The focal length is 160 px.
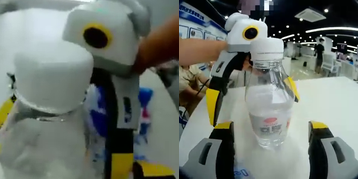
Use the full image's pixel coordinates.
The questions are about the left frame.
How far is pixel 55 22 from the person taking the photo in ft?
3.560

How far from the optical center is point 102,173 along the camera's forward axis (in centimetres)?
20.4

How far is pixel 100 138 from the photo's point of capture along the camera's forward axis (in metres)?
0.248

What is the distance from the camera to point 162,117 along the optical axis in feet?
1.196

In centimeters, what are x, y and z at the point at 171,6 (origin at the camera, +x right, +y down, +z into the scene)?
(140.1, -130.3, 206.9)

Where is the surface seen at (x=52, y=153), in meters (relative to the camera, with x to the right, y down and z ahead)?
(-0.017, 0.030, 0.069)

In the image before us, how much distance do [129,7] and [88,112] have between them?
0.202m

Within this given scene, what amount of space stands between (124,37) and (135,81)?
55 mm

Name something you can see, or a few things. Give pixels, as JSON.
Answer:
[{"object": "clear water bottle", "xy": [45, 138]}]

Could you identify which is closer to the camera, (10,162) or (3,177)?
(10,162)

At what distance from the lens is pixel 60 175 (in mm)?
77

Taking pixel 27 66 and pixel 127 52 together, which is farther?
pixel 127 52

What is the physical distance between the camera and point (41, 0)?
7.469 ft

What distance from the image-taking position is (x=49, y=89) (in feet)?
0.184

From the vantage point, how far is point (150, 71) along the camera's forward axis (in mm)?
618

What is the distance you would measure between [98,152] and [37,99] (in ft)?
0.617

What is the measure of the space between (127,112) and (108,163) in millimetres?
50

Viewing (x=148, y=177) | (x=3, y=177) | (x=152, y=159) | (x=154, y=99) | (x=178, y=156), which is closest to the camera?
(x=148, y=177)
